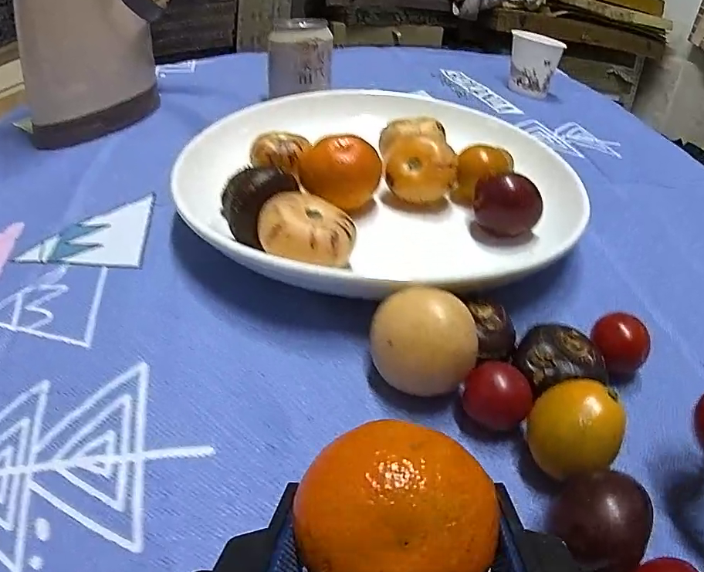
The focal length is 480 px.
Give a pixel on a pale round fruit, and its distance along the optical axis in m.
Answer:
(422, 340), 0.169 m

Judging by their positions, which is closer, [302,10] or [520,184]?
[520,184]

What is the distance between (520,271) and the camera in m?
0.203

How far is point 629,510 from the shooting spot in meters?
0.112

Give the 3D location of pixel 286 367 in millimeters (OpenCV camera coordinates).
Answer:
(-28, 34, 199)

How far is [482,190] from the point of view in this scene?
0.838 feet

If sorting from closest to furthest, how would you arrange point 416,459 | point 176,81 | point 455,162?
point 416,459
point 455,162
point 176,81

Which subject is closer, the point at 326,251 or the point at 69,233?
the point at 326,251

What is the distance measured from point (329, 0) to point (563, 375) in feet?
4.690

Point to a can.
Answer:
(301, 55)

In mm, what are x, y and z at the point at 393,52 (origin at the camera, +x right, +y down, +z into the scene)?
(56, -373, 688)

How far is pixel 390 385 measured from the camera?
193mm

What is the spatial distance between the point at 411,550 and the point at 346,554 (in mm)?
13

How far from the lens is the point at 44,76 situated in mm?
383

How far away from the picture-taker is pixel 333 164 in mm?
259

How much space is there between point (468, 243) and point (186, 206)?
0.510 feet

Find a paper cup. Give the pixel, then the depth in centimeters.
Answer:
[536,62], 53.7 centimeters

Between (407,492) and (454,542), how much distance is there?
0.046ft

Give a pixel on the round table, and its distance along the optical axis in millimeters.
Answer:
(87,329), 216 millimeters

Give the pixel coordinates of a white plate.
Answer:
[396,269]

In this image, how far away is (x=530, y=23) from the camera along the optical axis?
127.0 centimetres

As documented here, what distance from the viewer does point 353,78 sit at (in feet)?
1.824

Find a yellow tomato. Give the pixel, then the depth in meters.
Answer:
(574,426), 0.144 meters
